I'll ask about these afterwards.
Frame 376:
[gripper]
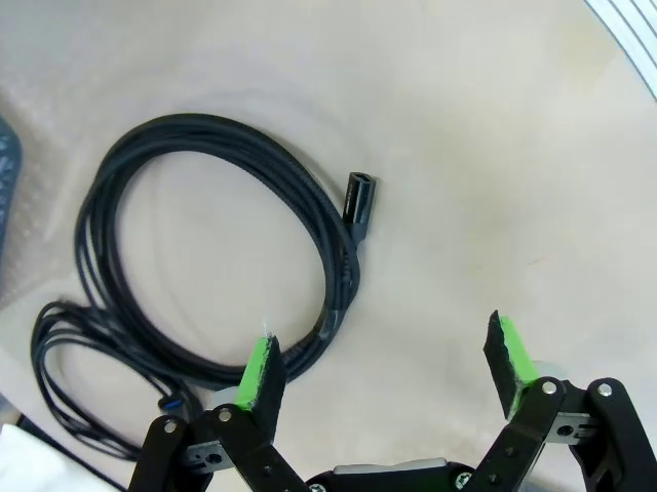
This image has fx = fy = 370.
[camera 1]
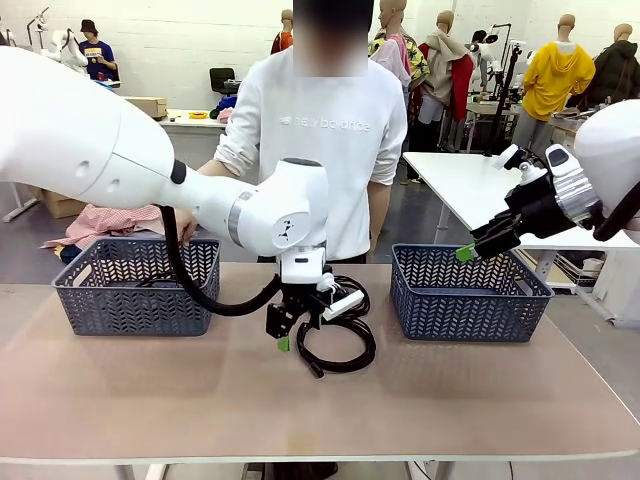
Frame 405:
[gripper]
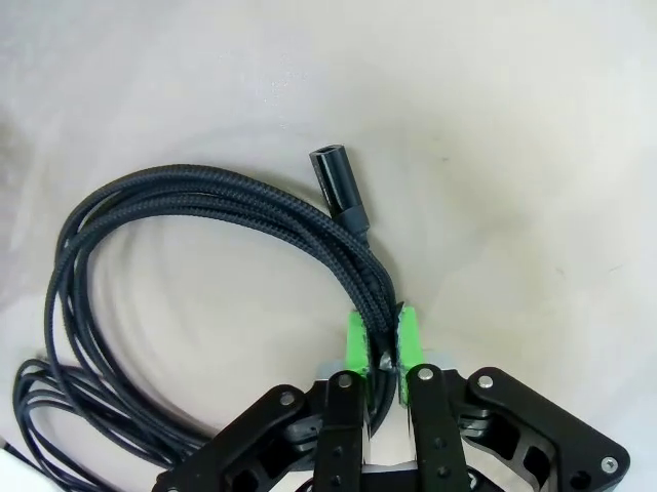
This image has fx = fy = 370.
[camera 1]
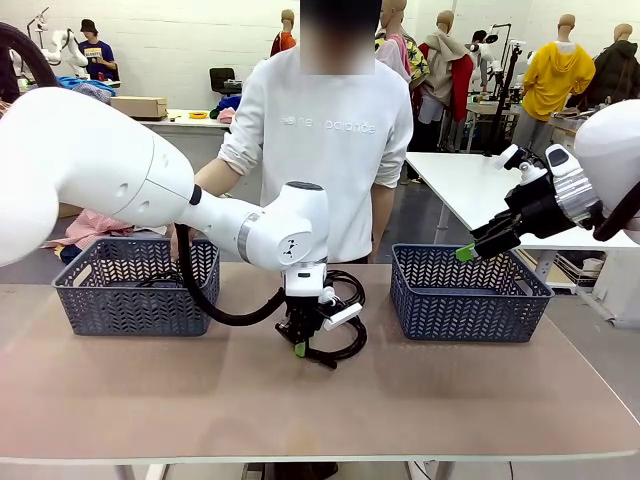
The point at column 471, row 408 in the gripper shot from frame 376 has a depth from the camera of 241 mm.
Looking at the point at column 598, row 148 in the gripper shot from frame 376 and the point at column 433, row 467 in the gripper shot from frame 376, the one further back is the point at column 598, row 148 in the gripper shot from frame 376.
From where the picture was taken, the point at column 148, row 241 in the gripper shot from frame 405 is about 149 mm away.
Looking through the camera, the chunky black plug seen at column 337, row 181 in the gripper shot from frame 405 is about 129 mm away.
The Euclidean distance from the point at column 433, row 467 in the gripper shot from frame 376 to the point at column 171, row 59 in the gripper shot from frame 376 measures 206 mm.
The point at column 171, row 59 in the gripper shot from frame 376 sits 165 mm from the camera.
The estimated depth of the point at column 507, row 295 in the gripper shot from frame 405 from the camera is 151 mm.
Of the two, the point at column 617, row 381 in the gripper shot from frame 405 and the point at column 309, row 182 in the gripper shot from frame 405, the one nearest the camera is the point at column 309, row 182 in the gripper shot from frame 405.
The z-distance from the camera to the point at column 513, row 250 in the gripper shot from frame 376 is 194 mm.
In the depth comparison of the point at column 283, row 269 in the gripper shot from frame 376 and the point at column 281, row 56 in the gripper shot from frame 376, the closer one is the point at column 281, row 56 in the gripper shot from frame 376.
